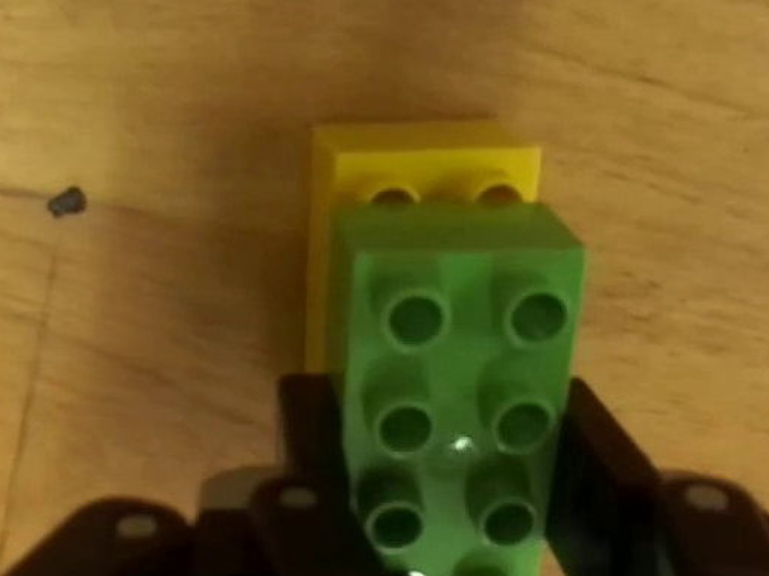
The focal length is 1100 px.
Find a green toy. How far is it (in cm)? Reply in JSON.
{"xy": [451, 358], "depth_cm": 14.9}
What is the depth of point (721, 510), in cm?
12.4
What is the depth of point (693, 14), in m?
0.18
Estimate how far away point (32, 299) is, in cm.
18.6
